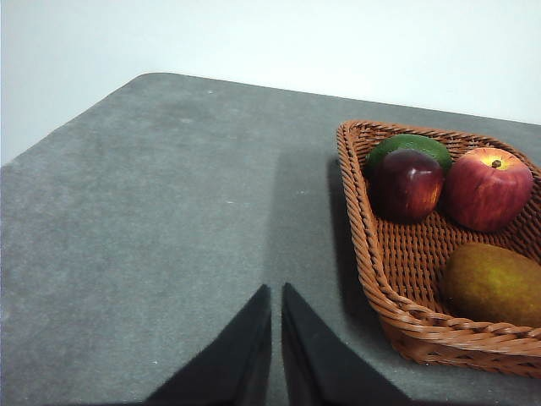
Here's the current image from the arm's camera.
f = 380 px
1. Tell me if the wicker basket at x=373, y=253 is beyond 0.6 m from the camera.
no
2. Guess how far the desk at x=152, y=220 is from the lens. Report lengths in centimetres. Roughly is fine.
I'd say 33 cm.
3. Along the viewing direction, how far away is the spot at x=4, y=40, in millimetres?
Somewhere near 666 mm.
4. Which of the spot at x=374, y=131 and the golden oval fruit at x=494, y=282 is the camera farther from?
The more distant is the spot at x=374, y=131.
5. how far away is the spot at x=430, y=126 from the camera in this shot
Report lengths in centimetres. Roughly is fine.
I'd estimate 63 cm.
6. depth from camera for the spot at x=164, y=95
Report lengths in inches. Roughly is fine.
Maybe 24 in.
